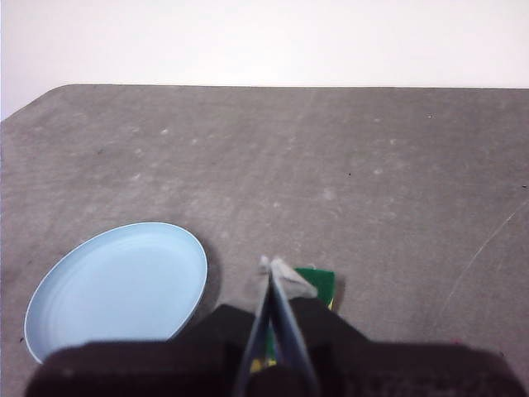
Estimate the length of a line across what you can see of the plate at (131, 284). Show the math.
Physical size ~ 20.2 cm
Edge pixels: (28, 303), (207, 271)
Size in pixels = sqrt((207 - 28)**2 + (303 - 271)**2) = 182 px
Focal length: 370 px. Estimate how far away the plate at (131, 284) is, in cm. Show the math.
Distance from the camera = focal length * physical size / size in pixels = 370 * 20.2 / 182 = 41.1 cm
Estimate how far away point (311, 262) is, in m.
0.440
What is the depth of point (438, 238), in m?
0.443
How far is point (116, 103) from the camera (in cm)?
84.4
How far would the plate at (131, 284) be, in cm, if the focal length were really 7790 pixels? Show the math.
Distance from the camera = focal length * physical size / size in pixels = 7790 * 20.2 / 182 = 864.6 cm
